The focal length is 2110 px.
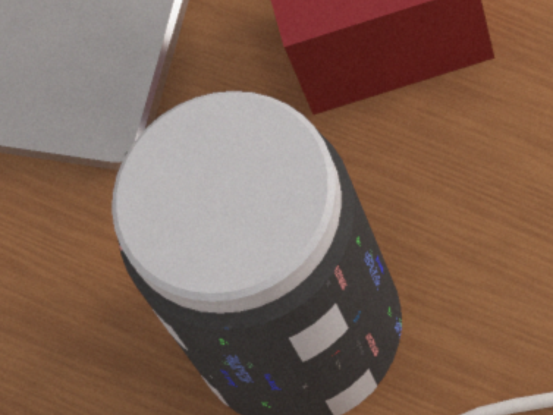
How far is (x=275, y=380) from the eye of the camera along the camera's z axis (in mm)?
742

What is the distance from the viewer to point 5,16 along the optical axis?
882 millimetres

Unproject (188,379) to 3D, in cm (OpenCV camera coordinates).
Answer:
(-3.4, 6.6, 81.5)

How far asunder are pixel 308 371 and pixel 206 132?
0.322ft

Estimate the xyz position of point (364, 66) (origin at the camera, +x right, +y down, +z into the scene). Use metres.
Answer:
(0.034, -0.055, 0.823)

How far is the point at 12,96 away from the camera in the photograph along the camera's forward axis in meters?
0.866

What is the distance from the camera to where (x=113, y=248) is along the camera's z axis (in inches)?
33.21

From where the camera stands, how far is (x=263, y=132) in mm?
698

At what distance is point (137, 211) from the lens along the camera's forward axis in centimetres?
69.5

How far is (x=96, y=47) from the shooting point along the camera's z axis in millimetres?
868

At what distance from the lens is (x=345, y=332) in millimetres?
734

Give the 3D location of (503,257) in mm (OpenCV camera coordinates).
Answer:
(87, 19, 808)

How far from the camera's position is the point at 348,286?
0.714 m
